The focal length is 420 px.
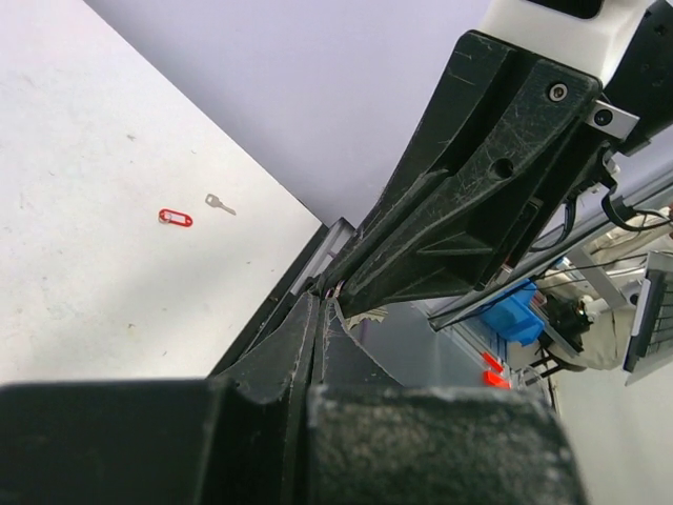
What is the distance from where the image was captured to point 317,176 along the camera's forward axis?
817mm

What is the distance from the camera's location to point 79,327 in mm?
437

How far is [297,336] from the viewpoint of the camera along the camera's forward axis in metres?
0.103

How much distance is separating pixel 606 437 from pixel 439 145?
109.10 inches

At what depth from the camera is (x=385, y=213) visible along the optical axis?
0.159m

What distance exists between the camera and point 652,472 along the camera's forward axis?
1980 mm

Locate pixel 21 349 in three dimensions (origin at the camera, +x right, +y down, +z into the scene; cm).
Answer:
(-30.2, 8.9, 39.4)

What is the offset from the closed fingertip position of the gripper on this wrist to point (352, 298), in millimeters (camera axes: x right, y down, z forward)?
(12, -2, -1)

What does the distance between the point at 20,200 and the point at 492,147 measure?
52.8 centimetres

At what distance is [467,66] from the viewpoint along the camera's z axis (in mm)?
162

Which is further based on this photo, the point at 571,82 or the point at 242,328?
the point at 242,328

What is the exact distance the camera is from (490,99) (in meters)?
0.163

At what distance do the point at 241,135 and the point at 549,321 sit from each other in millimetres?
1129

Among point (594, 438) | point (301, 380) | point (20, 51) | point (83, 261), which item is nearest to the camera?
point (301, 380)

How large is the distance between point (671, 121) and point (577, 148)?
7.5 cm

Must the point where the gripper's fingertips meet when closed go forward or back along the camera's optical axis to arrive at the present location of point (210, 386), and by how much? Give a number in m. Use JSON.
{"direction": "back", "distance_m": 0.113}

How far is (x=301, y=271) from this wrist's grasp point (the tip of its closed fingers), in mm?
559

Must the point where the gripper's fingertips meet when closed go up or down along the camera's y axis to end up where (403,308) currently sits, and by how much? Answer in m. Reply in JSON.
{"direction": "down", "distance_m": 0.087}

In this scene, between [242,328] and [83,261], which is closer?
[83,261]

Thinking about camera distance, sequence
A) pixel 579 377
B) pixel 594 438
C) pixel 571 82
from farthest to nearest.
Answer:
pixel 579 377 > pixel 594 438 > pixel 571 82

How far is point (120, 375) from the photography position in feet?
1.437

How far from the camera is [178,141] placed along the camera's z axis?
0.687 meters

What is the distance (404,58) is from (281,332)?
0.662 m

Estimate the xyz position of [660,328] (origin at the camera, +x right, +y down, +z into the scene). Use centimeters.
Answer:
(46.4, 10.2, 58.1)

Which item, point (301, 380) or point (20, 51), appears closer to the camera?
point (301, 380)

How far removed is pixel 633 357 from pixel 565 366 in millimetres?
1219

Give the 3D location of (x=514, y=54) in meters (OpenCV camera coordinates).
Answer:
(0.069, -0.078, 0.158)
